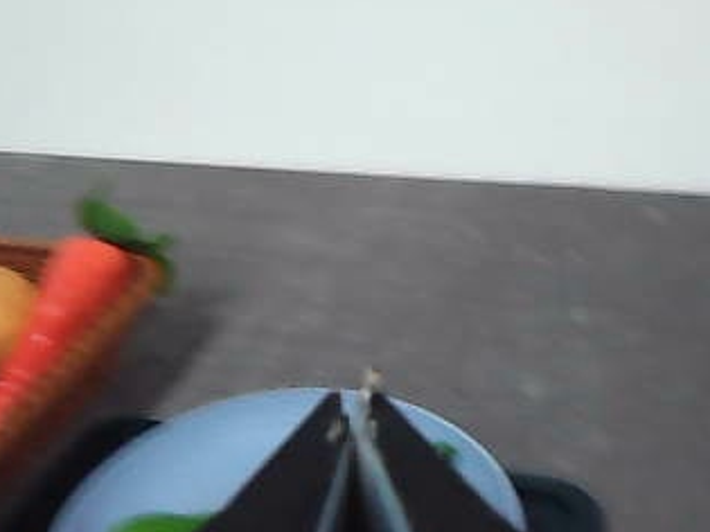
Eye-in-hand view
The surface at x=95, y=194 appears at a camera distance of 82 centimeters.
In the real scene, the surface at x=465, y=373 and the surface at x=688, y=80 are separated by 30 centimeters, point to point.
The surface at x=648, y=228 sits 72 centimeters from the camera.
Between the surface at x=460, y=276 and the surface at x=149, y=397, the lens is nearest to the surface at x=149, y=397.
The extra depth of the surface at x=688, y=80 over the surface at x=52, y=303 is 18 centimeters.
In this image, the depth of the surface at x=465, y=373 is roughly 58 centimeters.
